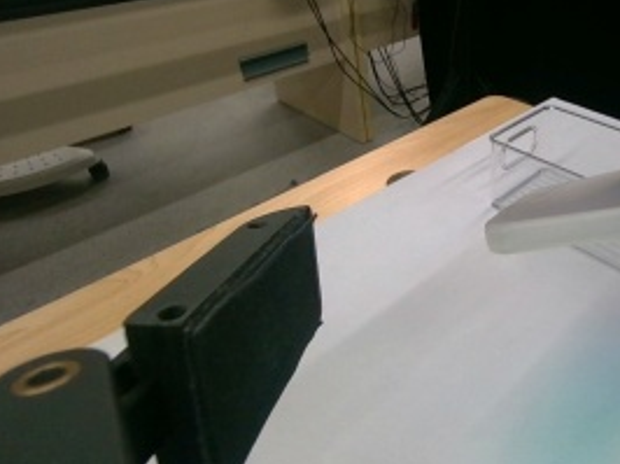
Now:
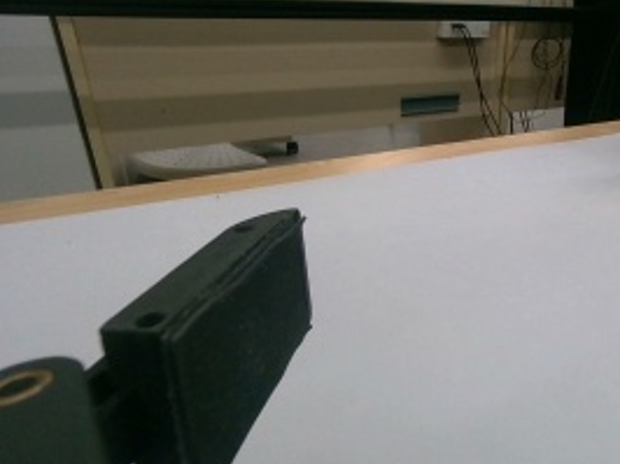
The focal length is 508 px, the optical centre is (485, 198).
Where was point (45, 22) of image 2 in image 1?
out of view
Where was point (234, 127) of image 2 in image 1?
[33, 136]
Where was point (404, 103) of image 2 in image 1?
[244, 66]
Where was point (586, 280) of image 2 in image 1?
[454, 412]
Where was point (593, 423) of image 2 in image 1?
out of view
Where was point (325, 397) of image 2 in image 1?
out of view
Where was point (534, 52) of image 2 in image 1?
out of view
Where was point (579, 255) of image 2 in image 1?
[445, 371]
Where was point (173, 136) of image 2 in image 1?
out of view
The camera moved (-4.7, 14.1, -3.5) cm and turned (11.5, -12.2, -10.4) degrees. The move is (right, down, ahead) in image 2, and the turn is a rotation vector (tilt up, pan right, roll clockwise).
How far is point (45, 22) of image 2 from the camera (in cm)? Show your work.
In image 1: out of view, so can't triangulate
Estimated depth: about 103.7 cm
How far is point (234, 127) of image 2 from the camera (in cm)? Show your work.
In image 1: (33, 136)
Lens distortion: small
Corrected for the turn = (33, 136) rotated by (-11.5, 12.2, 10.4) degrees = (210, 180)
Parallax in y = 180 - 127 = 53 px
Pixels from centre = 180 - 198 = -18 px
Depth = (focal length * move down - pixels from centre * move ahead) / parallax = (508 * 14.1 - (-18) * (-3.5)) / 53 = (7162.8 - 63) / 53 = 7099.8 / 53 = 134.0 cm
